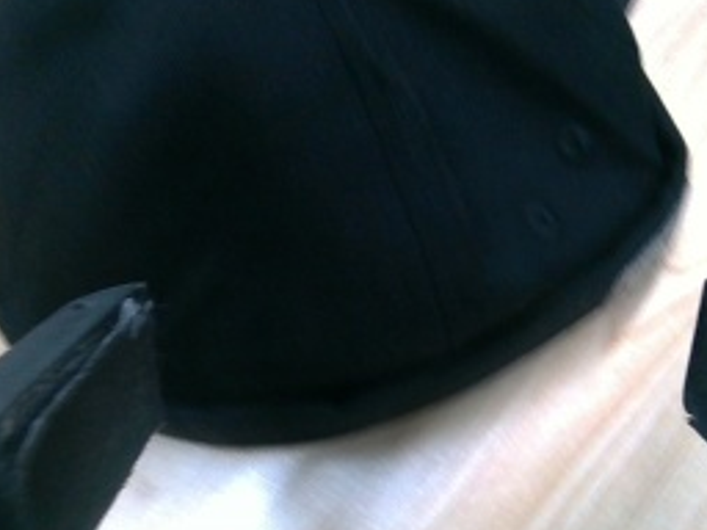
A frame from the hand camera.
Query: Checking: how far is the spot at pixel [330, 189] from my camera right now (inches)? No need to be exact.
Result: 5 in
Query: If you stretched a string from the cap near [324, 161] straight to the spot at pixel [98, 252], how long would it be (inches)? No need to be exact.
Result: 2 in
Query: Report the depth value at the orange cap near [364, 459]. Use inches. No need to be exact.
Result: I can't spot any orange cap.
